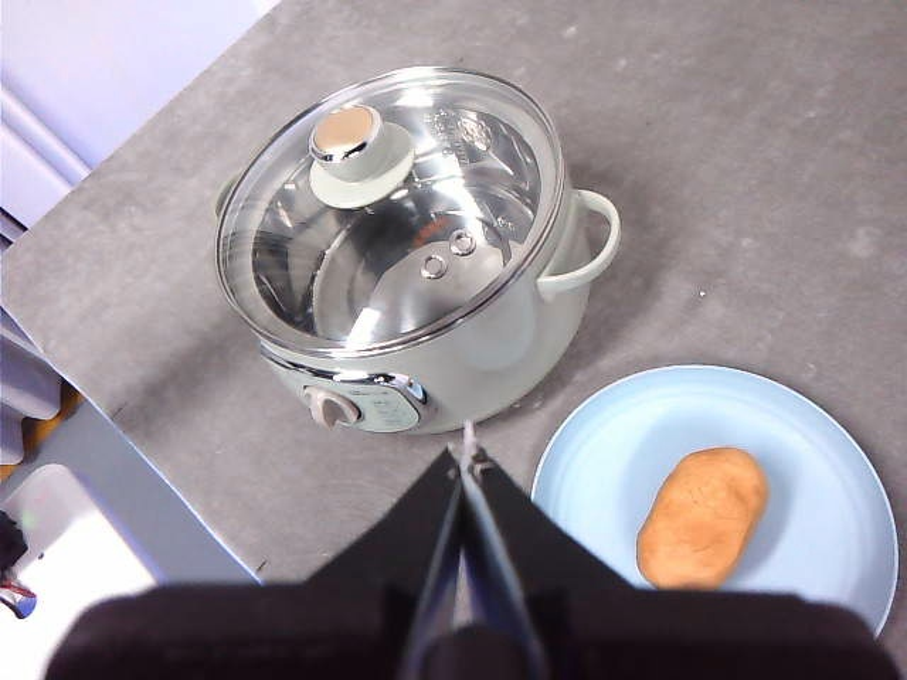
width (the steamer): 22.8 cm
straight-line distance the potato at [702, 517] to the steamer at [482, 342]: 15.3 cm
